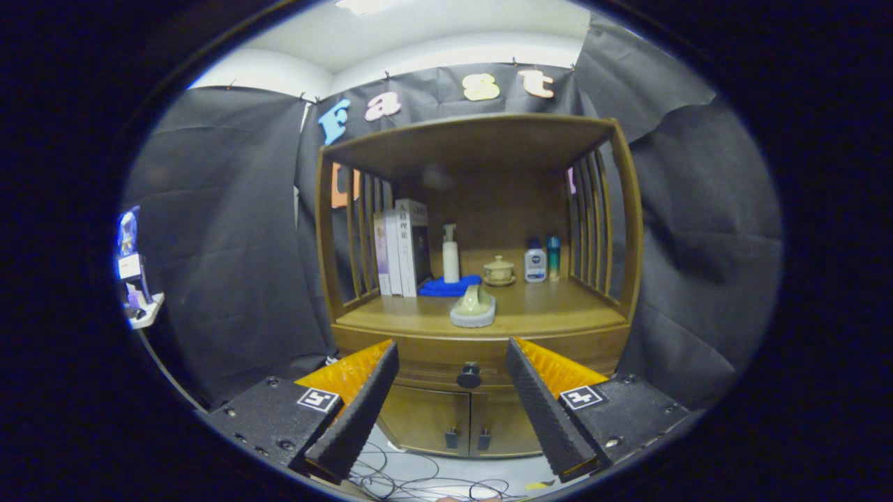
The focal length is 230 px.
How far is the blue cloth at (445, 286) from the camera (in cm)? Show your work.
Physical size ~ 13.5 cm
Opposite edges: (419, 289), (472, 285)
Size in pixels = sqrt((472 - 419)**2 + (289 - 285)**2) = 53 px
Depth = focal length * physical size / size in pixels = 230 * 13.5 / 53 = 58.6 cm
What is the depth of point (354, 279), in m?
0.479
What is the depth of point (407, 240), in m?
0.535
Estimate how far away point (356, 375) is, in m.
0.091
